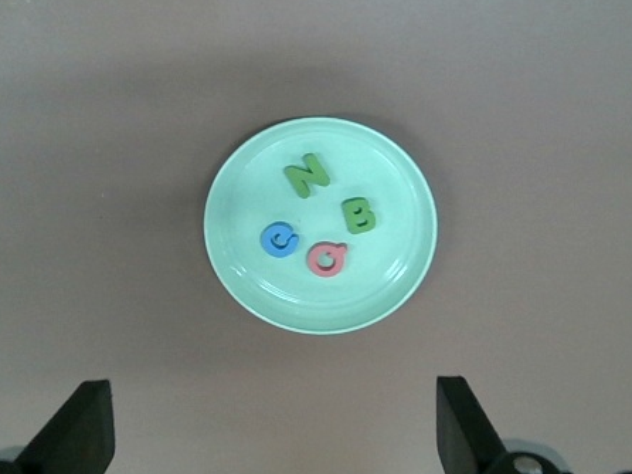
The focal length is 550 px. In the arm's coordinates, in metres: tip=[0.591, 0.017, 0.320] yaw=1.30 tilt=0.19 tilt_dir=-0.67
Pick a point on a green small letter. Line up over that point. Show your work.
Green small letter: at (305, 175)
Spot straight below the gripper: (321, 151)
Gap right in the picture ≈ -0.014 m
Gap up in the picture ≈ -0.020 m
Picture right, in the arm's axes = (cos(yaw), sin(yaw)) = (cos(1.30), sin(1.30)) = (0.267, 0.964)
Picture up, in the arm's axes = (-sin(yaw), cos(yaw)) = (-0.964, 0.267)
Move = gap right × picture right + gap up × picture up = -0.014 × (0.267, 0.964) + (-0.020) × (-0.964, 0.267) = (0.016, -0.019) m
Target = tip + move = (0.591, 0.017) + (0.016, -0.019) = (0.607, -0.002) m
Distance to move = √(0.016² + (-0.019)²) = 0.025 m
Already lined up (within 0.02 m)? 0.025 ≥ 0.02, so no
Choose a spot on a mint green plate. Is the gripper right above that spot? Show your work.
Mint green plate: at (289, 284)
Spot straight below the gripper: (321, 151)
Gap right in the picture ≈ -0.030 m
Gap up in the picture ≈ -0.126 m
Picture right, in the arm's axes = (cos(yaw), sin(yaw)) = (cos(1.30), sin(1.30)) = (0.267, 0.964)
Picture up, in the arm's axes = (-sin(yaw), cos(yaw)) = (-0.964, 0.267)
Move = gap right × picture right + gap up × picture up = -0.030 × (0.267, 0.964) + (-0.126) × (-0.964, 0.267) = (0.113, -0.063) m
Target = tip + move = (0.591, 0.017) + (0.113, -0.063) = (0.704, -0.046) m
Distance to move = √(0.113² + (-0.063)²) = 0.129 m
Lined up (within 0.02 m)? 0.129 ≥ 0.02, so no
